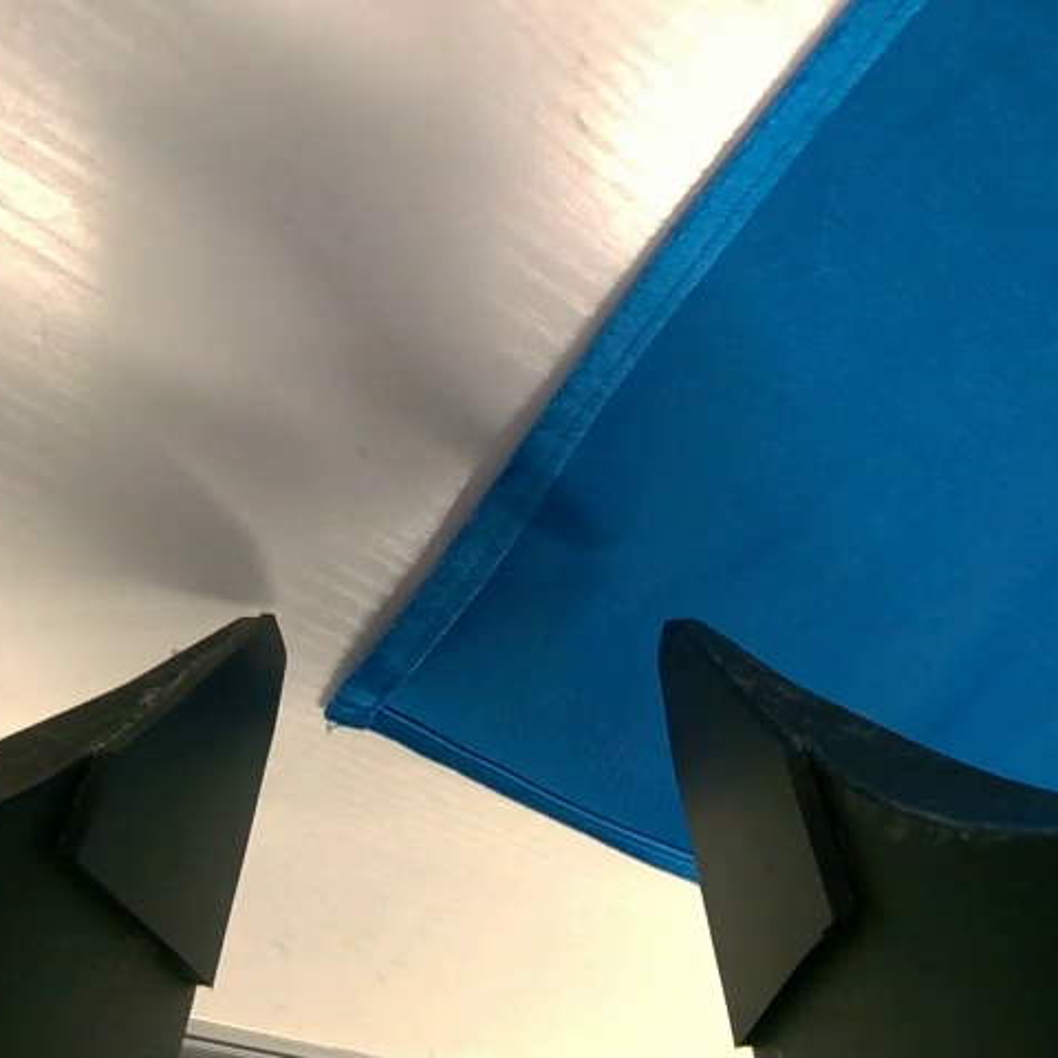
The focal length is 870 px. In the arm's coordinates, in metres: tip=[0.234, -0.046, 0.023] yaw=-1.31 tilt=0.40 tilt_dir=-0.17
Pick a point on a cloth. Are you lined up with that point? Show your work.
Cloth: pixel (880, 424)
Where the gripper would land: (456, 585)
Offset right in the image ≈ 0.080 m
Offset up in the image ≈ 0.027 m
Image right, in the arm's axes = (cos(yaw), sin(yaw)) = (cos(-1.31), sin(-1.31)) = (0.258, -0.966)
Image up, in the arm's axes = (-sin(yaw), cos(yaw)) = (0.966, 0.258)
Move = offset right × image right + offset up × image up = 0.080 × (0.258, -0.966) + 0.027 × (0.966, 0.258) = (0.047, -0.070) m
Target = tip + move = (0.234, -0.046) + (0.047, -0.070) = (0.281, -0.116) m
Length of the move = √(0.047² + (-0.070)²) = 0.084 m
Lined up (within 0.02 m)? 0.084 ≥ 0.02, so no
